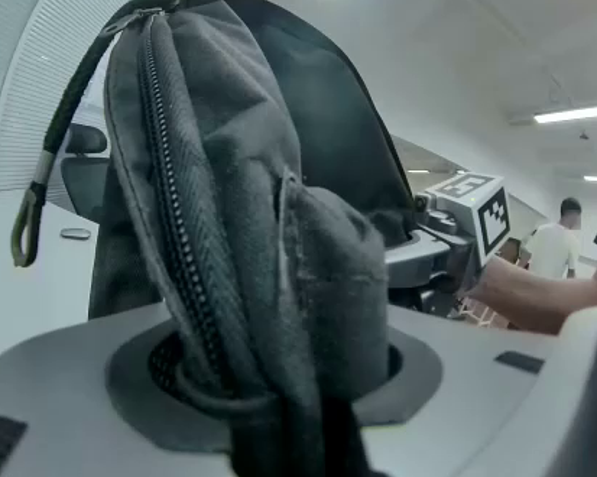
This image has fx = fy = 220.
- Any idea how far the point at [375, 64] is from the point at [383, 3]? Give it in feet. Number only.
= 2.6
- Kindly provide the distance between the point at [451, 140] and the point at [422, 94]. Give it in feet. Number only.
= 2.6
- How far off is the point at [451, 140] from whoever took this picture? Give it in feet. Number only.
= 8.4
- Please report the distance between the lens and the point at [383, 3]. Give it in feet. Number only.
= 5.2
